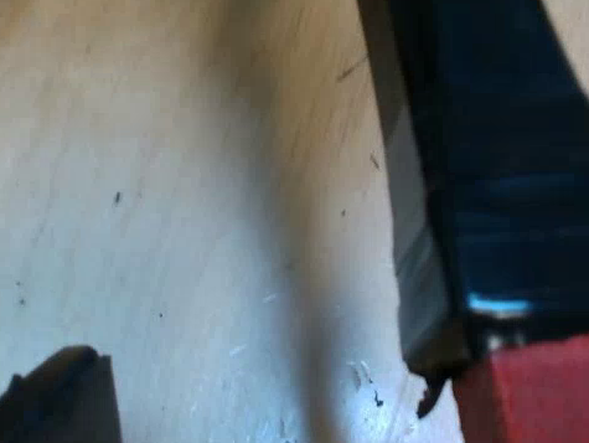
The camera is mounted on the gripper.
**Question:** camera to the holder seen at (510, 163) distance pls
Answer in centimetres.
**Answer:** 7.4

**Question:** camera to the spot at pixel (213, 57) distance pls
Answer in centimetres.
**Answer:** 26.4

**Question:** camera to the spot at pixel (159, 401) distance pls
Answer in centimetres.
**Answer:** 22.1

